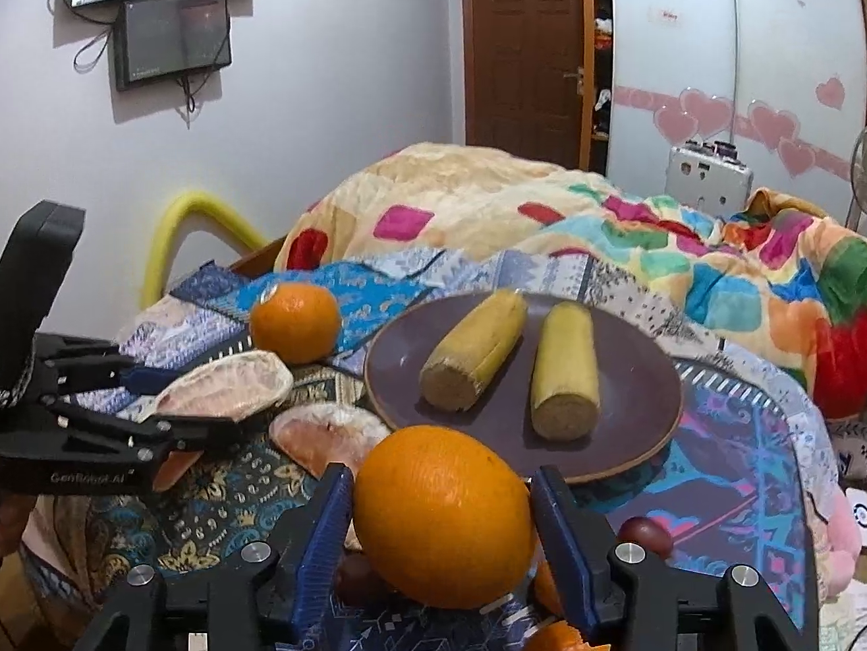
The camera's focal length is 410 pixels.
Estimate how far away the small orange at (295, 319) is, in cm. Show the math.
Physical size ≈ 5.7 cm
Edge pixels: (295, 281), (295, 365)
Size in pixels = 365 - 281 = 84 px
Depth = focal length * physical size / size in pixels = 410 * 5.7 / 84 = 27.8 cm
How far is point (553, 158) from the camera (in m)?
2.302
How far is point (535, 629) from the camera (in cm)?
13.2
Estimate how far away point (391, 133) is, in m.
1.929
